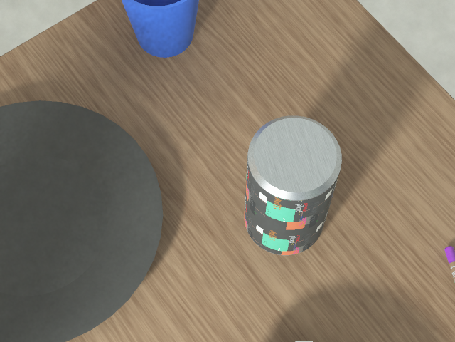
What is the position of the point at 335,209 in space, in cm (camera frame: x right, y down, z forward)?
(9.0, 3.2, 70.2)

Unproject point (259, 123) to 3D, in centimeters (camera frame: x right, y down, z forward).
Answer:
(2.8, -4.1, 73.6)

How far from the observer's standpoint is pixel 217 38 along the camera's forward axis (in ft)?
2.536

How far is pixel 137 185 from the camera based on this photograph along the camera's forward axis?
69.6 centimetres

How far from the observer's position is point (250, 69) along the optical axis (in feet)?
2.490

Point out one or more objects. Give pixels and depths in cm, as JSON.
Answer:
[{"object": "can", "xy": [290, 183], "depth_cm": 57.8}]

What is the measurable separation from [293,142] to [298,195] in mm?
40

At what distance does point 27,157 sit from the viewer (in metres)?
0.717

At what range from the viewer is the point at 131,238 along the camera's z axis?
678 mm

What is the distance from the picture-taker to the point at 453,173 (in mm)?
717

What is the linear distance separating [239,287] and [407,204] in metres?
0.158

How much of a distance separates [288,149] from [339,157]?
0.119ft

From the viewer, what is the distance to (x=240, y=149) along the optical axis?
725 mm

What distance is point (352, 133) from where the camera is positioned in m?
0.732

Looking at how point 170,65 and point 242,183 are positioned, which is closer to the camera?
point 242,183

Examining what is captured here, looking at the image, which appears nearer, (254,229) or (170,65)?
(254,229)

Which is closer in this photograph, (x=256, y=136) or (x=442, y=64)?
(x=256, y=136)

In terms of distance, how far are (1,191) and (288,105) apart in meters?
0.257
